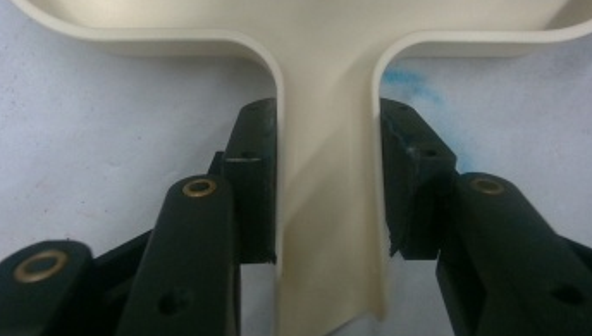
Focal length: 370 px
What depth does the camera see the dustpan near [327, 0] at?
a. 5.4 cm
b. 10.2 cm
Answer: b
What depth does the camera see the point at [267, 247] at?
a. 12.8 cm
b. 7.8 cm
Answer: b
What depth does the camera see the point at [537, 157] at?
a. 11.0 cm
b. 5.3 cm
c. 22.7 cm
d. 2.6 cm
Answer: a
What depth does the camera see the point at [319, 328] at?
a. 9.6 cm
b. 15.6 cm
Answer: a
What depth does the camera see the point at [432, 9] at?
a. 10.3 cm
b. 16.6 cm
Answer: a
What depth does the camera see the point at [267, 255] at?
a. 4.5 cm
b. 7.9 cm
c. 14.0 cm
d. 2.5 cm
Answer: b
